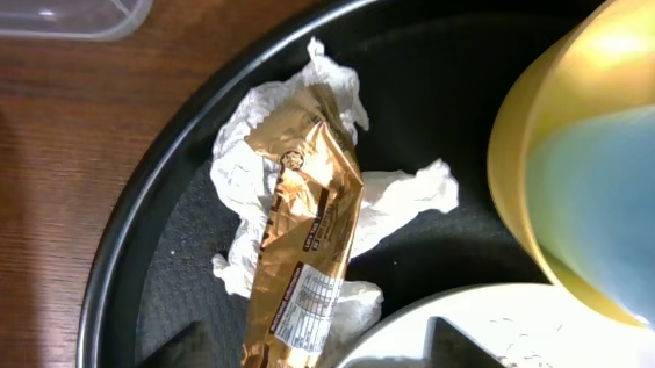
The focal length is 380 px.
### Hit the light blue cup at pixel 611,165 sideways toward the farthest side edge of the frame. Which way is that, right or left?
left

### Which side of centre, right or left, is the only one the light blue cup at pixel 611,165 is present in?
right

